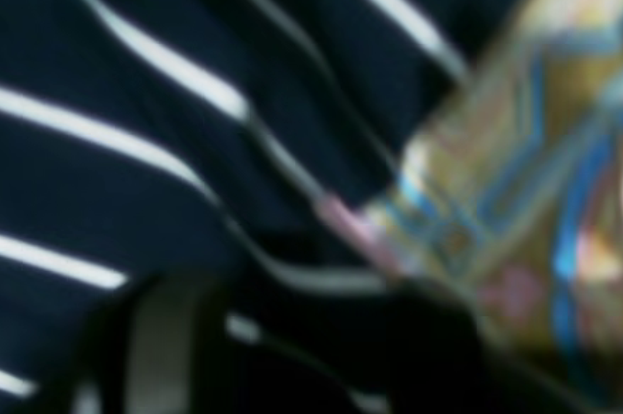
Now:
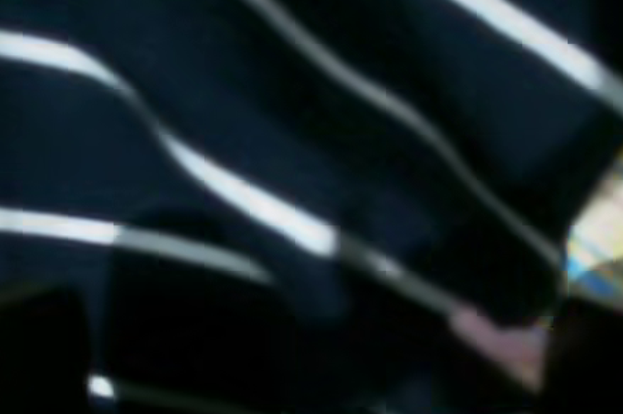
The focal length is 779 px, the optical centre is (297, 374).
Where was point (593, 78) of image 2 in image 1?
[432, 43]
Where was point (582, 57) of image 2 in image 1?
[426, 27]
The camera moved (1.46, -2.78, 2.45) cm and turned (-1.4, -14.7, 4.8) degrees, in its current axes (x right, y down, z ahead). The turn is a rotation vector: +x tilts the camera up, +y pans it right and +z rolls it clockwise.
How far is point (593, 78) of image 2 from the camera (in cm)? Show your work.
Match in image 1: (432, 43)
Lens distortion: small
Without the rotation = (432, 43) rotated by (1.4, 14.7, -4.8) degrees = (622, -27)
Parallax in y = -27 - 78 = -105 px
Pixels from centre = -27 - 374 = -401 px
Depth = (focal length * move down - pixels from centre * move ahead) / parallax = (779 * (-2.78) - (-401) * 2.45) / (-105) = (-2165.62 - (-982.45)) / (-105) = -1183.17 / (-105) = 11.3 cm
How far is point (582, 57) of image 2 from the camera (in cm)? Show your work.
Match in image 1: (426, 27)
Lens distortion: small
Without the rotation = (426, 27) rotated by (1.4, 14.7, -4.8) degrees = (614, -43)
Parallax in y = -43 - 57 = -100 px
Pixels from centre = -43 - 374 = -417 px
Depth = (focal length * move down - pixels from centre * move ahead) / parallax = (779 * (-2.78) - (-417) * 2.45) / (-100) = (-2165.62 - (-1021.65)) / (-100) = -1143.97 / (-100) = 11.4 cm
